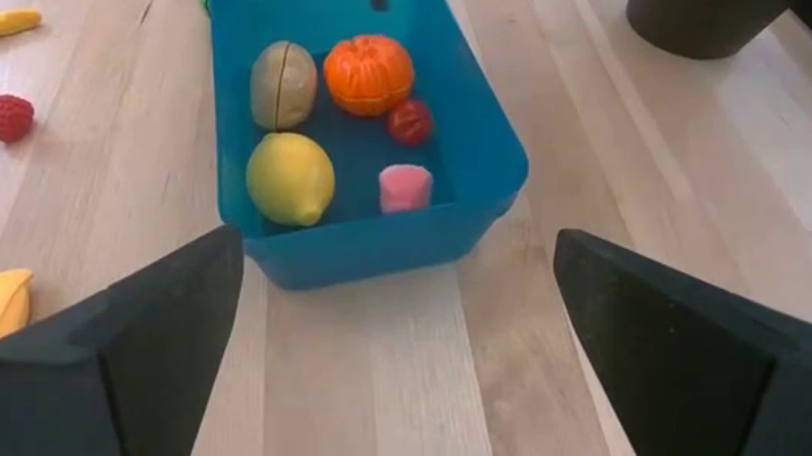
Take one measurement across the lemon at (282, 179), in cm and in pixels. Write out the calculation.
Physical size: about 4.3 cm
Opposite edges: (246, 179), (333, 179)
Size in the image = 333 - 246 = 87 px
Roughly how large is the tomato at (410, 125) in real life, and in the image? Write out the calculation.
Physical size: about 2.7 cm
Opposite edges: (410, 99), (410, 146)
Size in the image = 146 - 99 = 47 px
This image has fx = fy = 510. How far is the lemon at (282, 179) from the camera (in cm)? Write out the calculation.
Depth = focal length * physical size / size in the image = 510 * 4.3 / 87 = 25.2 cm
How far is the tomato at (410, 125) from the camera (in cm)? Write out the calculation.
Depth = focal length * physical size / size in the image = 510 * 2.7 / 47 = 29.3 cm
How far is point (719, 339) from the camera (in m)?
0.07
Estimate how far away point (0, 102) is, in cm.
29.5
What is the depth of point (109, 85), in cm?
33.3
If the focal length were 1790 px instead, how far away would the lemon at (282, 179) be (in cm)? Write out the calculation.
Depth = focal length * physical size / size in the image = 1790 * 4.3 / 87 = 88.5 cm
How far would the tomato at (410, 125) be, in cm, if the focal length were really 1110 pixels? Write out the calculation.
Depth = focal length * physical size / size in the image = 1110 * 2.7 / 47 = 63.8 cm
